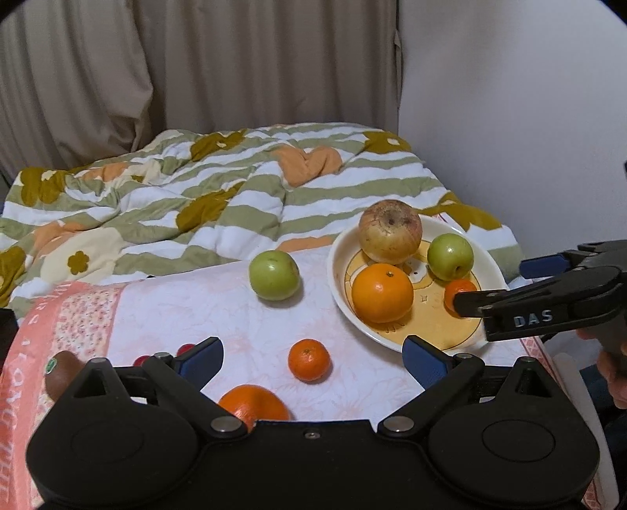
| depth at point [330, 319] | 292 millimetres |
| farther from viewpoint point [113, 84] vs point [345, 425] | point [113, 84] |
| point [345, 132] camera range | 1057 millimetres |
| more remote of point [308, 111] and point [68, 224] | point [308, 111] |
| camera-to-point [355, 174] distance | 838 millimetres |
